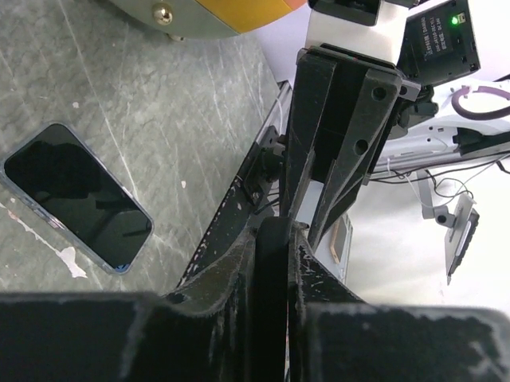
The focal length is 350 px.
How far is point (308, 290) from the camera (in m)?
0.081
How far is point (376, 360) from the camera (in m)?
0.031
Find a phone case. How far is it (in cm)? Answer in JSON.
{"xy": [53, 222], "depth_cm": 29.5}
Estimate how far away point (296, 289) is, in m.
0.082
